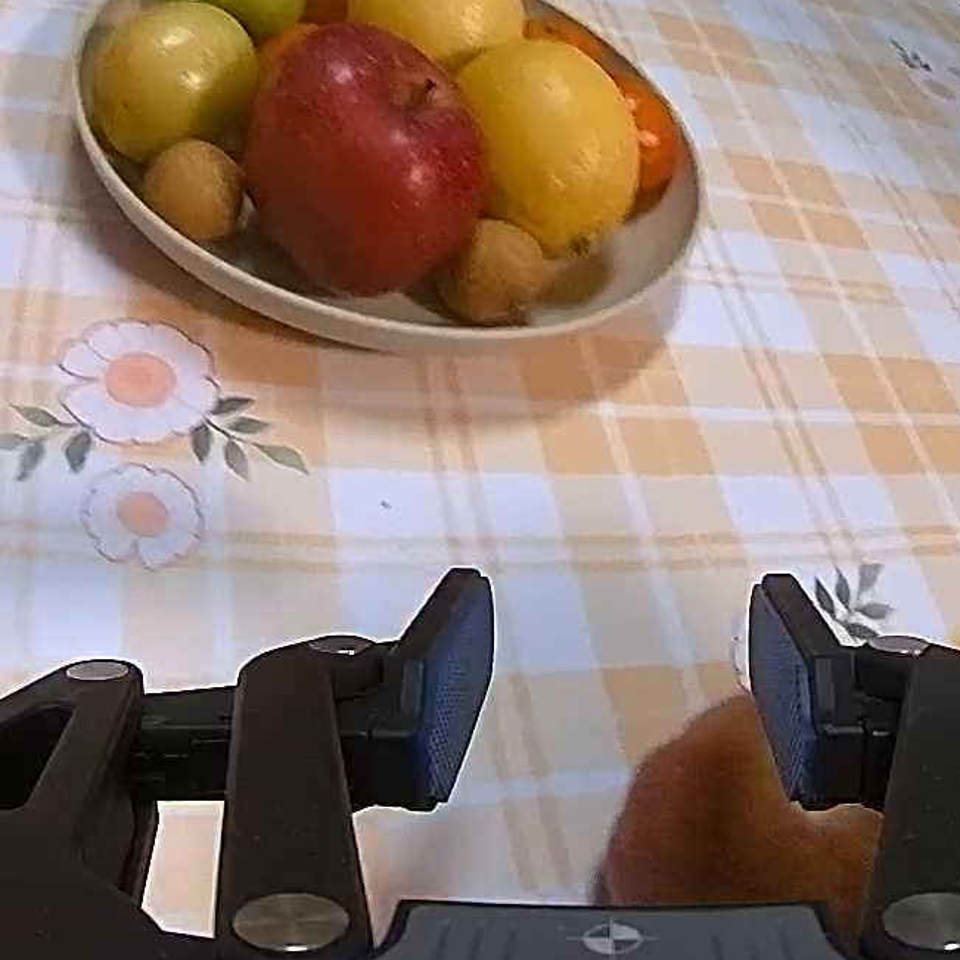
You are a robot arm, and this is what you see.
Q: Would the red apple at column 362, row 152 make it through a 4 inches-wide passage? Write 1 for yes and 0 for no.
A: 1
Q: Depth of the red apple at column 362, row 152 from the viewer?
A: 24.7 centimeters or so.
